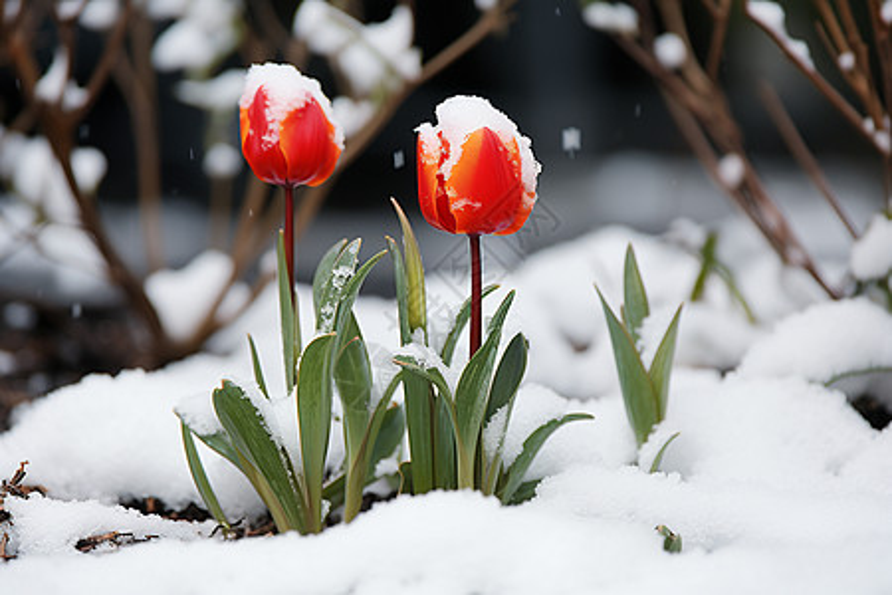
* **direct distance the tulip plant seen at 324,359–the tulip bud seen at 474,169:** 103 millimeters
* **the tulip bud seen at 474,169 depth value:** 534 millimeters
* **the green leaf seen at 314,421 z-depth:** 580 millimeters
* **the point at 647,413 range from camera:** 674 millimeters
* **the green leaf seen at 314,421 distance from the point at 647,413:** 184 millimeters
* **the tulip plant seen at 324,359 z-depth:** 563 millimeters
